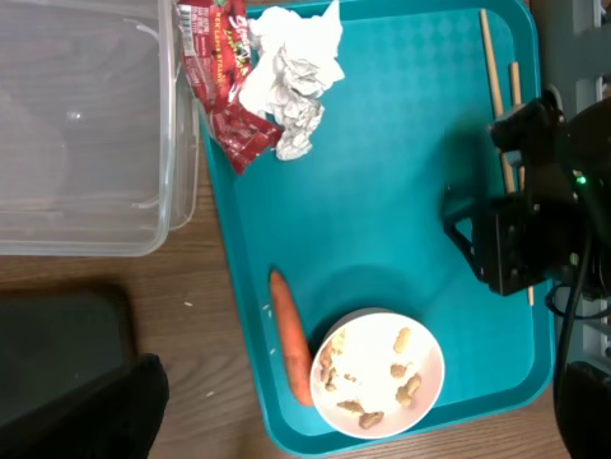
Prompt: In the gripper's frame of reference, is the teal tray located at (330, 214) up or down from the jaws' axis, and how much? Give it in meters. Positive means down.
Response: 0.08

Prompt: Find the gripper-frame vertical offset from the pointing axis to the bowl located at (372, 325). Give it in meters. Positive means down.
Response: 0.18

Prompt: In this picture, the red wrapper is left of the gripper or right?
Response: left

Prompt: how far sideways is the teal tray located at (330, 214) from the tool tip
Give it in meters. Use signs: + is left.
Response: 0.03

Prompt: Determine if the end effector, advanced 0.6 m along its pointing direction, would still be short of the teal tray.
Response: No

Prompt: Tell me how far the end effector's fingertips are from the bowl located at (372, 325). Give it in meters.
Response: 0.30

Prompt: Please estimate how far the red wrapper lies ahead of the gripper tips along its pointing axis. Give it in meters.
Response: 0.26

